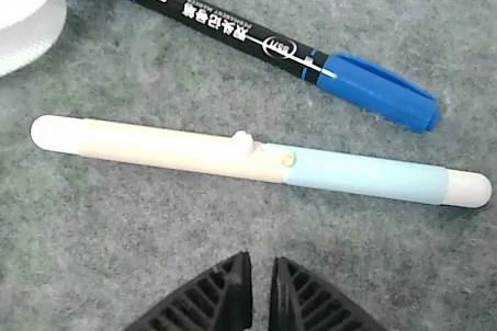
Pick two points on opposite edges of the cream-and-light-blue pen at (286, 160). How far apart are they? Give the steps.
Physical size ≈ 14.4 cm
Opposite edges: (32, 126), (491, 188)
Size in the image = √((491 - 32)² + (188 - 126)²) = 463 px
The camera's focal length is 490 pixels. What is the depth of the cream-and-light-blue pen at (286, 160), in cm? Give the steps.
Distance = focal length × physical size / size in the image = 490 × 14.4 / 463 = 15.2 cm
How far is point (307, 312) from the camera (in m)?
0.113
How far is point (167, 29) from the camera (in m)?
0.175
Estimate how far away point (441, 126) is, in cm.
16.8
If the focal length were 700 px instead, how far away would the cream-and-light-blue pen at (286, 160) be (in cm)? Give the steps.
Distance = focal length × physical size / size in the image = 700 × 14.4 / 463 = 21.8 cm
